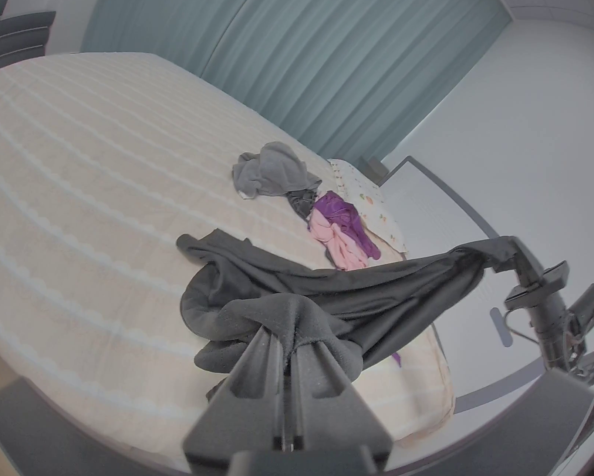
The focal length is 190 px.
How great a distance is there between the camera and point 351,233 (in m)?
0.548

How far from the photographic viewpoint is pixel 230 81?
1181 mm

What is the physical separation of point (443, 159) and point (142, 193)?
148.9cm

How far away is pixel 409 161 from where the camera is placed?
1239 mm

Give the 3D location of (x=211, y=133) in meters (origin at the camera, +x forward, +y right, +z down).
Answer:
(0.552, -0.287, -0.348)

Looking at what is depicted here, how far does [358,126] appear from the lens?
57.08 inches

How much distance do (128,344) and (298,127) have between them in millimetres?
1670

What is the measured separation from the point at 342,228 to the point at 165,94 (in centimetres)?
82.1

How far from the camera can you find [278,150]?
0.512 meters

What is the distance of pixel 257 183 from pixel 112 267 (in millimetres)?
347

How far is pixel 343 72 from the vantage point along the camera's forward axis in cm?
113.1

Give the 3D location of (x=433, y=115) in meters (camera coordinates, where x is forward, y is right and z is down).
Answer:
(1.222, 1.162, -1.006)

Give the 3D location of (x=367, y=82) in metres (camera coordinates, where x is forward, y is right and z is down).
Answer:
(1.173, 0.567, -1.201)

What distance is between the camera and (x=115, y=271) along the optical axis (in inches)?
7.39

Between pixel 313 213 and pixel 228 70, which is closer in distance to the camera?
pixel 313 213

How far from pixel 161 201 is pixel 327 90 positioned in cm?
150.8

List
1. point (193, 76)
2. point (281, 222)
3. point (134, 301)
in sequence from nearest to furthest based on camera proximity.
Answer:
point (134, 301) < point (281, 222) < point (193, 76)

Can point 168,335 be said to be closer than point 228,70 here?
Yes

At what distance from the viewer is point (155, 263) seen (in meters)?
0.235

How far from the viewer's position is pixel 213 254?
276 mm

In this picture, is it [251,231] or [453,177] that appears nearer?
[251,231]

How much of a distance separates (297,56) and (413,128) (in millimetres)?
1155

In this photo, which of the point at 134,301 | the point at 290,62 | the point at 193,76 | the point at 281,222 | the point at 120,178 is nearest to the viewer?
the point at 134,301
